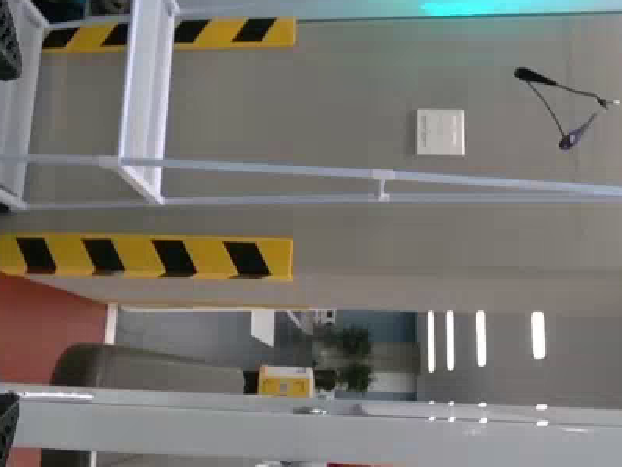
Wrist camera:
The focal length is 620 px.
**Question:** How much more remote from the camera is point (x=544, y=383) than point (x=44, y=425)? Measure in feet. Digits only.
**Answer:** 16.6

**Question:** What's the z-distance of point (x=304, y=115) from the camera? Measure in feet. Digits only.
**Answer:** 5.5

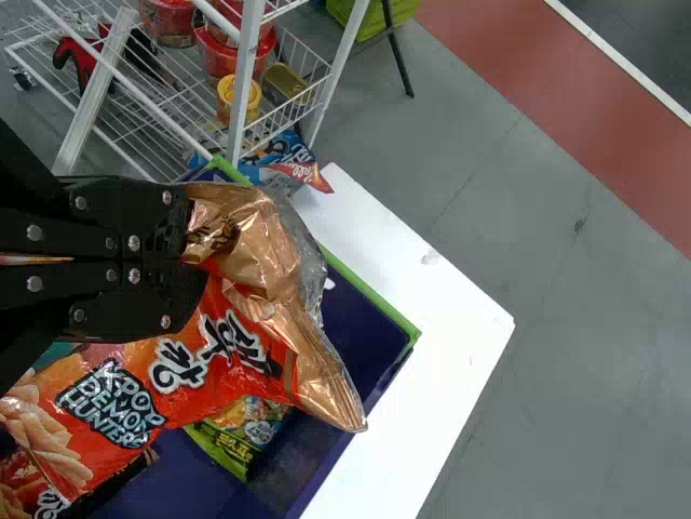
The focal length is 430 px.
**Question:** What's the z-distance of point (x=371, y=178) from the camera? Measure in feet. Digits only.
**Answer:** 3.8

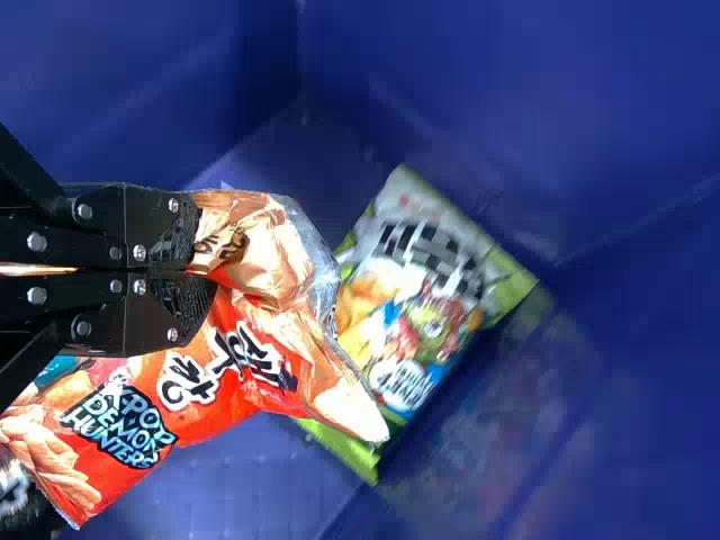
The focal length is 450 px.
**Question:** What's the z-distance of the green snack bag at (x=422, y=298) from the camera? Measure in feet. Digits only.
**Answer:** 1.0

